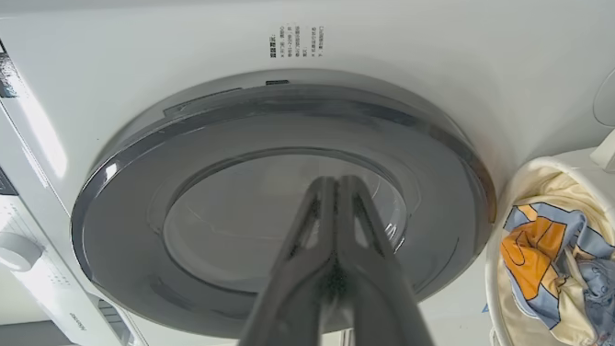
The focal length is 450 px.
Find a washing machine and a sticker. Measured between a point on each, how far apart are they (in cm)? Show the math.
Washing machine: at (154, 44), depth ≈ 38.1 cm
Sticker: at (293, 40), depth ≈ 39.5 cm
Offset in the image plane ≈ 11.6 cm
Depth offset = 39.5 - 38.1 = 1.4 cm
Total distance = √(offset in the image plane² + depth offset²) = √(11.6² + 1.4²) = 11.7 cm
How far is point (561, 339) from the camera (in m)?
0.46
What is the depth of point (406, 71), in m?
0.43
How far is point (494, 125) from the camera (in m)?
0.50
